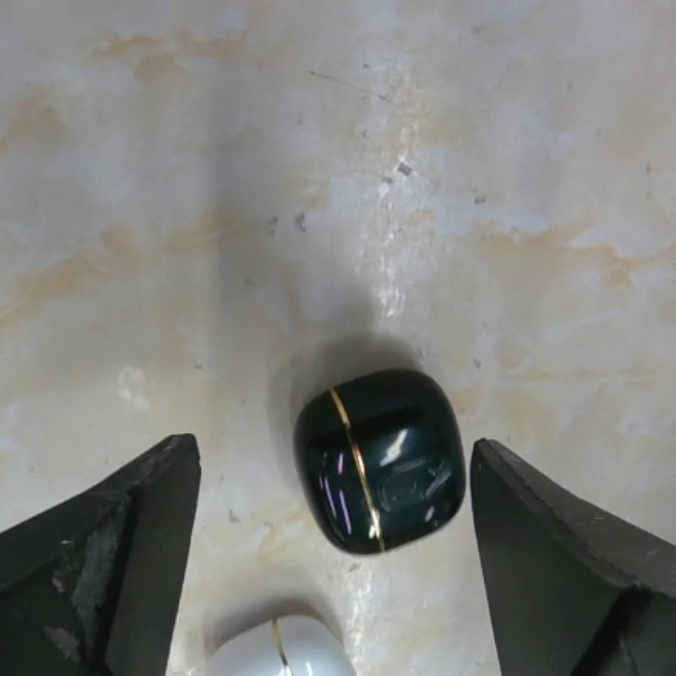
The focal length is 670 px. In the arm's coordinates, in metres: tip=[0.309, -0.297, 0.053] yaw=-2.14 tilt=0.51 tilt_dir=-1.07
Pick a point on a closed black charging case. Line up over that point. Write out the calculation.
Closed black charging case: pixel (380, 458)
Going straight down, the gripper lands at: (306, 409)
Error right in the image ≈ 0.016 m
Error up in the image ≈ -0.011 m
Image right, in the arm's axes = (cos(yaw), sin(yaw)) = (cos(-2.14), sin(-2.14)) = (-0.539, -0.842)
Image up, in the arm's axes = (-sin(yaw), cos(yaw)) = (0.842, -0.539)
Move = error right × image right + error up × image up = 0.016 × (-0.539, -0.842) + (-0.011) × (0.842, -0.539) = (-0.018, -0.008) m
New position = tip + move = (0.309, -0.297) + (-0.018, -0.008) = (0.291, -0.305) m
Distance to move = √((-0.018)² + (-0.008)²) = 0.01970 m
Lined up to begin with (within 0.02 m)? 0.01970 < 0.02, so yes
